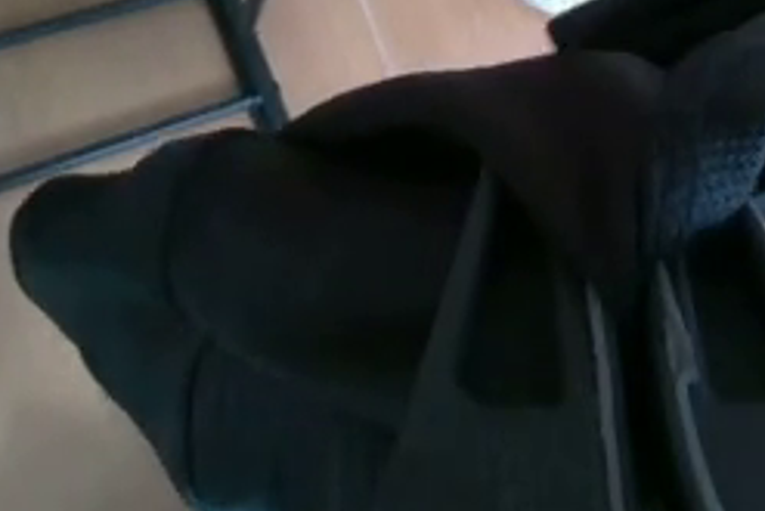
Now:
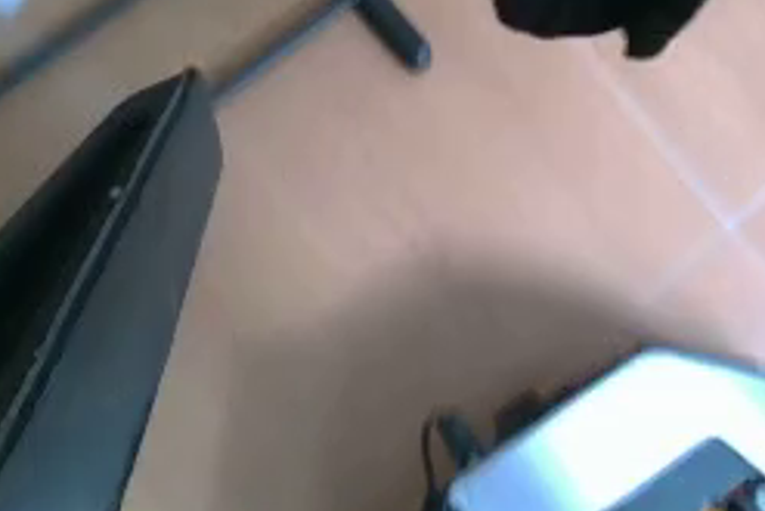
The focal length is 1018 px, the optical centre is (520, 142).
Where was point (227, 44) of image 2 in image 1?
[115, 105]
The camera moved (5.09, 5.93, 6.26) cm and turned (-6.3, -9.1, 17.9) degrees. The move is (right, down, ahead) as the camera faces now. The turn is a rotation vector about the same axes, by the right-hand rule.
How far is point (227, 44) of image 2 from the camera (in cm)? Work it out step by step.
Match in image 1: (115, 105)
Lens distortion: small
Corrected for the turn = (115, 105) rotated by (6.3, 9.1, -17.9) degrees = (280, 95)
Shift in x = 280 - 227 = 53 px
Pixels from centre = 280 - 520 = -240 px
Depth = (focal length * move right - pixels from centre * move ahead) / shift = (1018 * 5.09 - (-240) * 6.26) / 53 = (5181.62 - (-1502.4)) / 53 = 6684.02 / 53 = 126.1 cm
